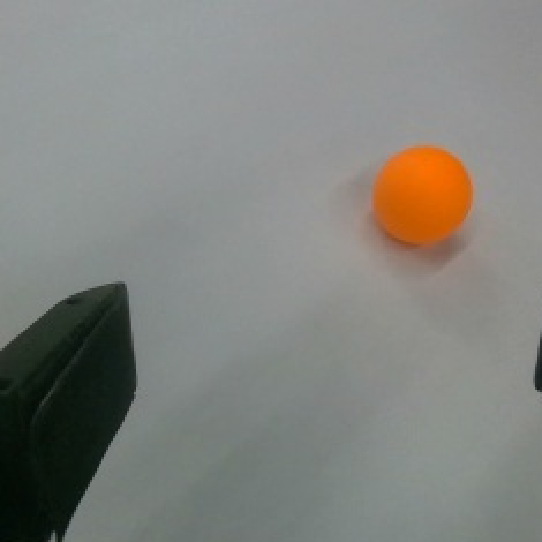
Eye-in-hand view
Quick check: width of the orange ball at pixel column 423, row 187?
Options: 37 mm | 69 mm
37 mm
